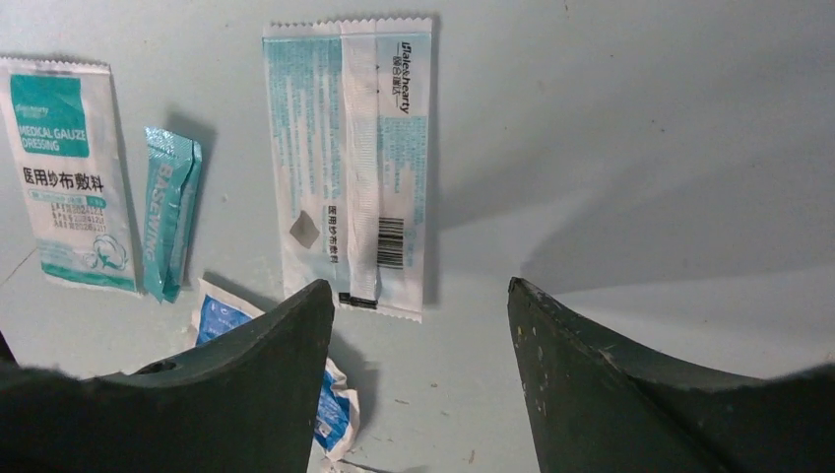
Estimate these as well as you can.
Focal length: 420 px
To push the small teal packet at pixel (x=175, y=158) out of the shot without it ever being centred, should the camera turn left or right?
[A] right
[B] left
A

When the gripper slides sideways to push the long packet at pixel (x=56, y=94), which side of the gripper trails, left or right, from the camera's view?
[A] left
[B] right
B

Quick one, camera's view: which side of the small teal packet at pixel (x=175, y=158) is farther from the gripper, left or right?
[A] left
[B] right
A

